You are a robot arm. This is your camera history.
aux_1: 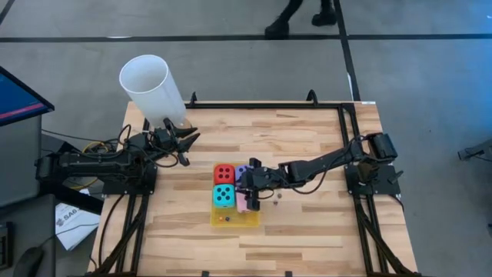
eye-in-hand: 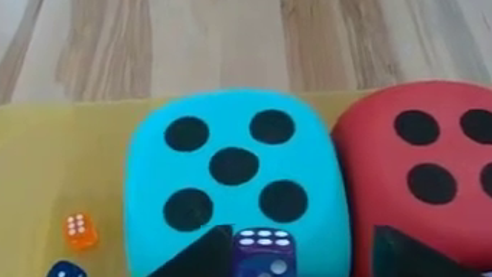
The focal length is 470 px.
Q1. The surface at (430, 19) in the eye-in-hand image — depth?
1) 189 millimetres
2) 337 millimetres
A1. 2

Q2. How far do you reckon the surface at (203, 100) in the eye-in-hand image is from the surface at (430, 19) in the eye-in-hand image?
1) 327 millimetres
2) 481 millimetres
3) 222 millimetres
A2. 3

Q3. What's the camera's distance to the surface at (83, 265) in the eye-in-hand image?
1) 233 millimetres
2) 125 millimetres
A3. 1

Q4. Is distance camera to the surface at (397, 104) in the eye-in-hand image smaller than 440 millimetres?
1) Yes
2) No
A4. 1

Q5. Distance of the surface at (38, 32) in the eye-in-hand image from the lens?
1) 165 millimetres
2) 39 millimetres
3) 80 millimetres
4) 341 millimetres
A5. 4

